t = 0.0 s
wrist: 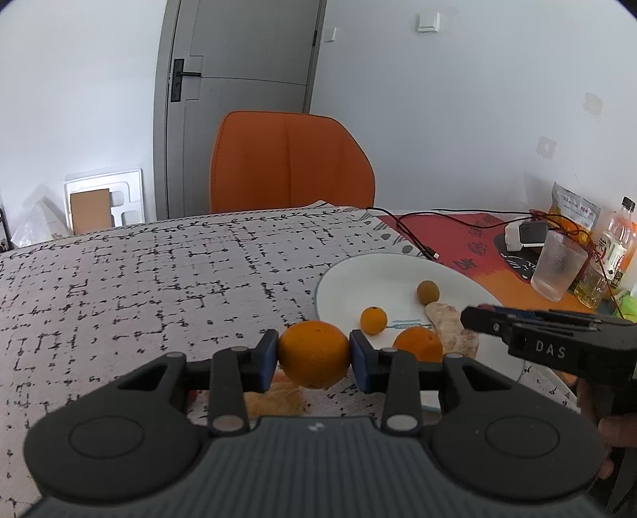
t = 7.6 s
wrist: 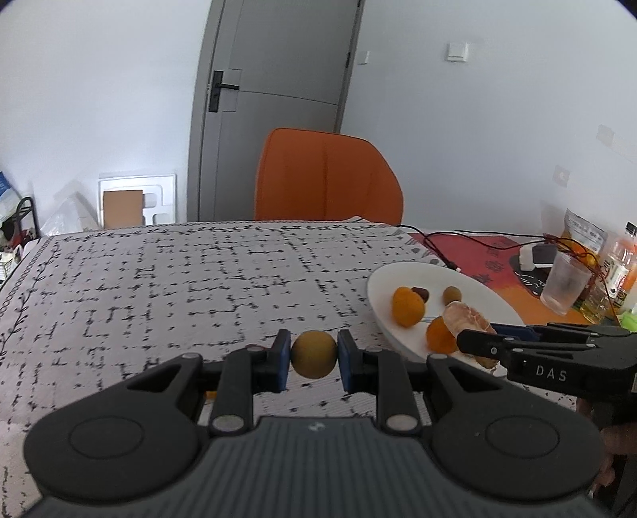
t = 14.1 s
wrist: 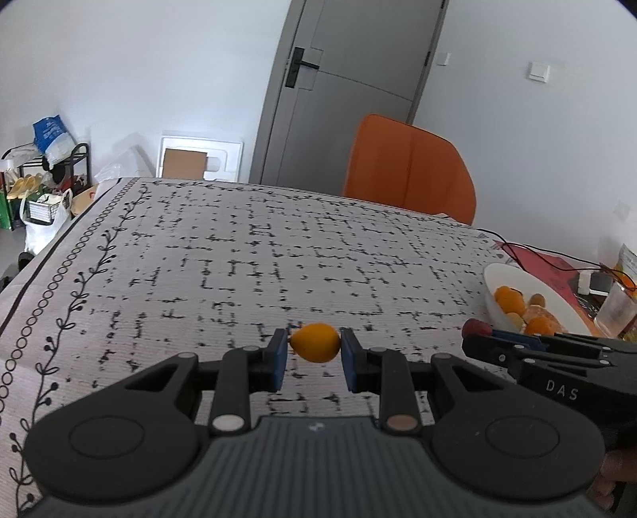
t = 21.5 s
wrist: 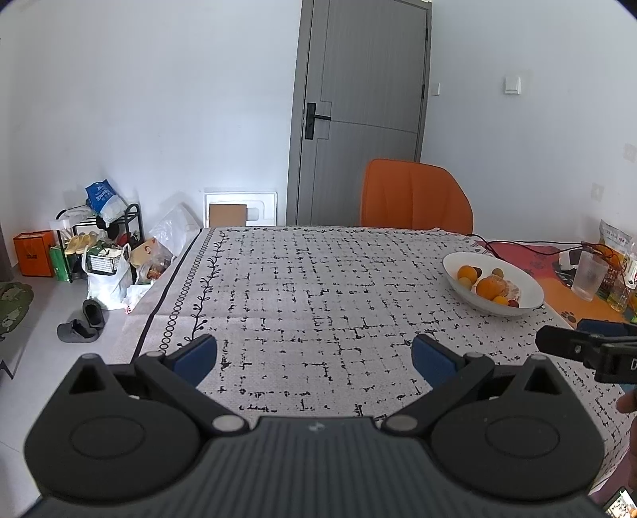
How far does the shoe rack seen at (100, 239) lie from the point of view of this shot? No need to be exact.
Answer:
1.56 metres.
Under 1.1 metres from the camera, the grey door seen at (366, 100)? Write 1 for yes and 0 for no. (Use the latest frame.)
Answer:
0
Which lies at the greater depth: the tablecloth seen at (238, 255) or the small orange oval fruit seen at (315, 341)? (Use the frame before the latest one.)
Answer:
The tablecloth.
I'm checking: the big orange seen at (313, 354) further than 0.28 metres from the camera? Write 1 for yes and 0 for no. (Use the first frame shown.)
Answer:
0
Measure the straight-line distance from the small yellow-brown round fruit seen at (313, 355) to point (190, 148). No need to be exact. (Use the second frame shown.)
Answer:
1.63 metres.
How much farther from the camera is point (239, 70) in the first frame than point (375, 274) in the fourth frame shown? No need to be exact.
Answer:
0.79 metres.
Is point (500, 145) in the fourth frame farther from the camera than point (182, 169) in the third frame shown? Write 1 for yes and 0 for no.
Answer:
0
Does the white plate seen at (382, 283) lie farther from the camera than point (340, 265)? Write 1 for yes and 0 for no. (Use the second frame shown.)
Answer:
0
